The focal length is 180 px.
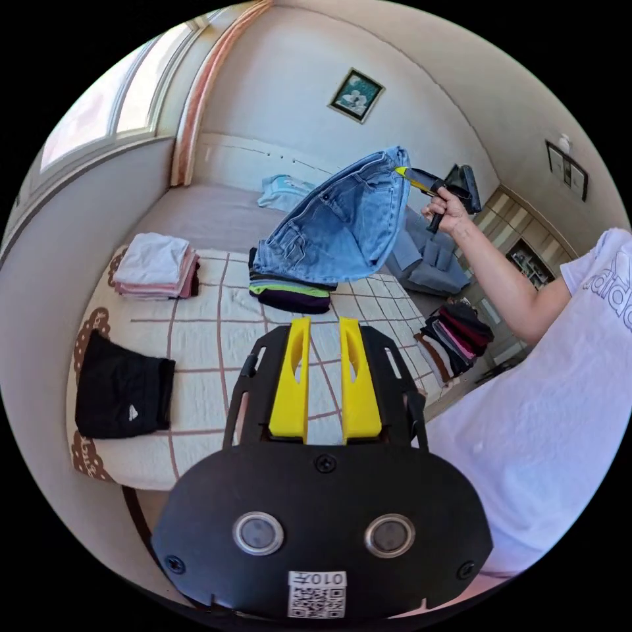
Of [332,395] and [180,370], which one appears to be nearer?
[180,370]

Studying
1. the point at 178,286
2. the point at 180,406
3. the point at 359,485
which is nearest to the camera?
the point at 359,485

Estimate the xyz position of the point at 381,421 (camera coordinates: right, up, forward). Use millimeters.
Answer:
(25, -39, 64)

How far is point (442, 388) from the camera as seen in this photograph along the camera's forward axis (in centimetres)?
103.0

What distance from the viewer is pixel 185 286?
68.3cm

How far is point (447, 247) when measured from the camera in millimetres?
3445

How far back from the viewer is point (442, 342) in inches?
40.75

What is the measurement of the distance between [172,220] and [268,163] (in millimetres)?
1422

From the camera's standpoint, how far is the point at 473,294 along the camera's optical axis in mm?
3499

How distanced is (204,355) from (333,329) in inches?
24.61

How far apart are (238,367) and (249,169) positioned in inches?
90.16

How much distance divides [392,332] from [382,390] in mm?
1187

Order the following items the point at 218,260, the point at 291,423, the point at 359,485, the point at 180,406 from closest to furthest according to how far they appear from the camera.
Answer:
the point at 359,485, the point at 291,423, the point at 180,406, the point at 218,260

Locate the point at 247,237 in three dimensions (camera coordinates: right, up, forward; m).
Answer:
(-0.503, 0.605, 1.185)

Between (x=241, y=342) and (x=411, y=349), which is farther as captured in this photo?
(x=411, y=349)

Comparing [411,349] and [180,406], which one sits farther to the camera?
[411,349]

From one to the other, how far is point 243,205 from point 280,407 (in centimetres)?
197.4

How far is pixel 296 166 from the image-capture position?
180.3 centimetres

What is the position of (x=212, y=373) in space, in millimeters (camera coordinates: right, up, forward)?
(-385, -185, 593)

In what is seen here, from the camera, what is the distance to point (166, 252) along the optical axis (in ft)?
2.061

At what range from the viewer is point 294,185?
5.807ft

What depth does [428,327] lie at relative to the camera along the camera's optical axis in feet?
3.667

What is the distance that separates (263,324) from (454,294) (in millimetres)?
4715
